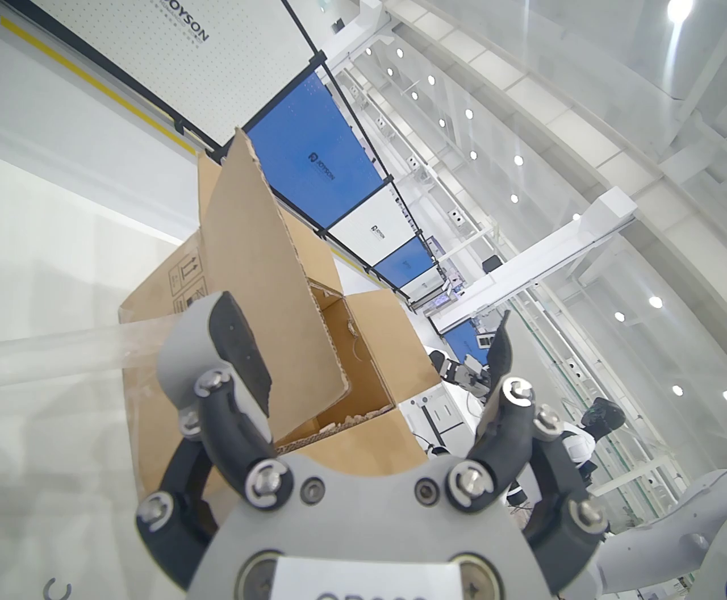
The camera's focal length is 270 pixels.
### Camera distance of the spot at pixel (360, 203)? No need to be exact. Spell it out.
Three hundred seventeen centimetres

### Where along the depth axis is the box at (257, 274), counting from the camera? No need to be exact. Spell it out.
Twenty centimetres

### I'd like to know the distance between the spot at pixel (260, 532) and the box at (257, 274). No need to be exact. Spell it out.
Eighteen centimetres

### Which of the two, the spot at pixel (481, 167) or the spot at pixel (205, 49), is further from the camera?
The spot at pixel (481, 167)

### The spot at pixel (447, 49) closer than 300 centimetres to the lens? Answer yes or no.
No

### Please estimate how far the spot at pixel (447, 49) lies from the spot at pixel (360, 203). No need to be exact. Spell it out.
Four hundred eighty-eight centimetres

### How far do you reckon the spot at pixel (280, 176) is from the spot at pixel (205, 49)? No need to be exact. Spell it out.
One hundred four centimetres

